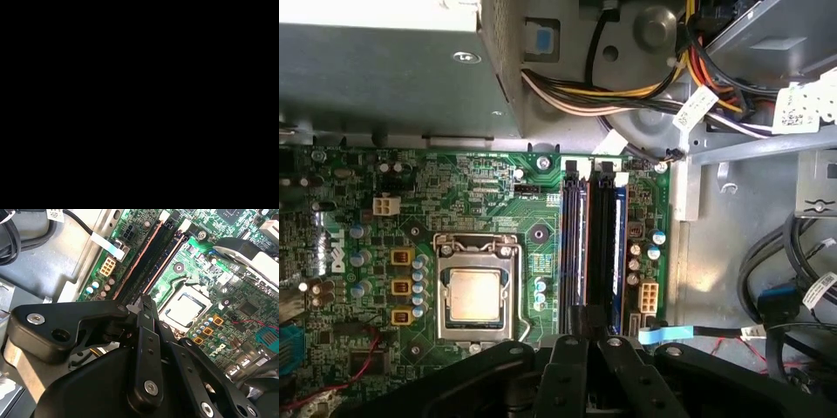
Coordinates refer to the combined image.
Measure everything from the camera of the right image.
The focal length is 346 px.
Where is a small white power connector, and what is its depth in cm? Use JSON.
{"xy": [647, 299], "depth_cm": 20.9}
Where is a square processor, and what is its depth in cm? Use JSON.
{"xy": [478, 295], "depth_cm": 20.8}
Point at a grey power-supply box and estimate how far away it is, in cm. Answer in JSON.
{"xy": [376, 70], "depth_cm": 8.9}
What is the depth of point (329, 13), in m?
0.06
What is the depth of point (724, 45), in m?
0.16
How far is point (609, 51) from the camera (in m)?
0.22
